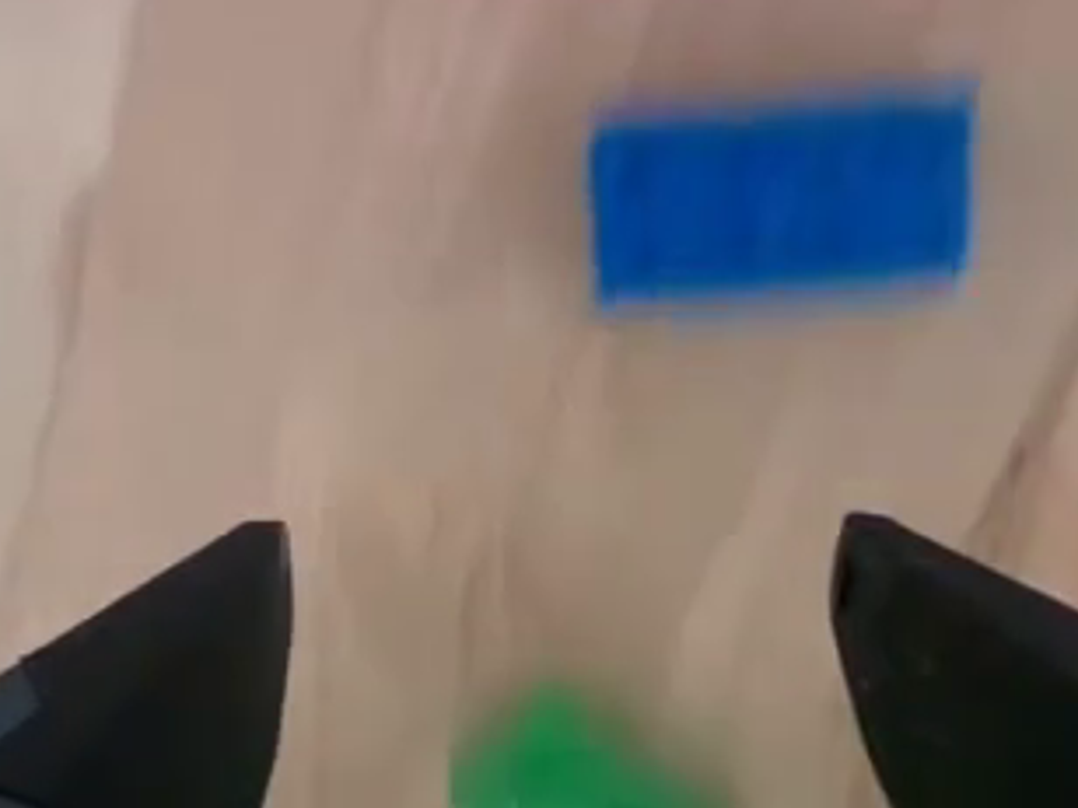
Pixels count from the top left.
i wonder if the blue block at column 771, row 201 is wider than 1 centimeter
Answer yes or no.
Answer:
yes
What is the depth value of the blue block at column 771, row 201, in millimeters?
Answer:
It's about 196 millimeters away.
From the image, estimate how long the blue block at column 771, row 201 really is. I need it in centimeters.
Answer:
6.4 centimeters or so.
